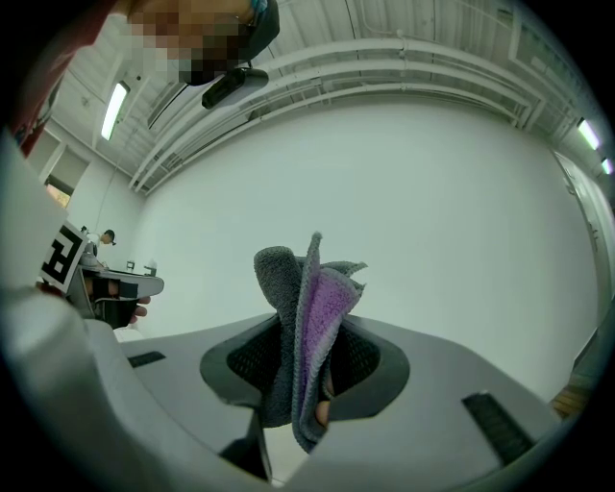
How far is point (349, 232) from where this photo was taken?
1.895 feet

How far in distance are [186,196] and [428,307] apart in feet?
6.250

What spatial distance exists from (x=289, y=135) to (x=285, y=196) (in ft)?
2.008

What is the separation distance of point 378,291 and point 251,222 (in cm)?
68.5

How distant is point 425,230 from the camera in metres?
0.485

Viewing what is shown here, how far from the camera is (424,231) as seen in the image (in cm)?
48.5

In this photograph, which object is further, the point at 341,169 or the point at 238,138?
the point at 238,138

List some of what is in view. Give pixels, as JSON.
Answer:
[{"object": "folded grey cloth", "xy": [307, 288]}]

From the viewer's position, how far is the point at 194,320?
65.1 centimetres

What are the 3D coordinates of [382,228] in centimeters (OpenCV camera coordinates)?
(30.0, -6.1, 54.2)

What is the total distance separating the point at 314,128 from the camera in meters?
0.907

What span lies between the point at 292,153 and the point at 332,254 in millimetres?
731

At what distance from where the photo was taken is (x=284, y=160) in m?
0.857

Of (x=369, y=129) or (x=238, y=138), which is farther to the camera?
(x=238, y=138)

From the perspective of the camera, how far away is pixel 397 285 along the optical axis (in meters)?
0.457

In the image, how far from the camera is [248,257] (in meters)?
0.679

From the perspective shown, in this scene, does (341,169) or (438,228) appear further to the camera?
(341,169)

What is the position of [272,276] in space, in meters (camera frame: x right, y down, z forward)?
(-0.025, 0.023, 0.096)
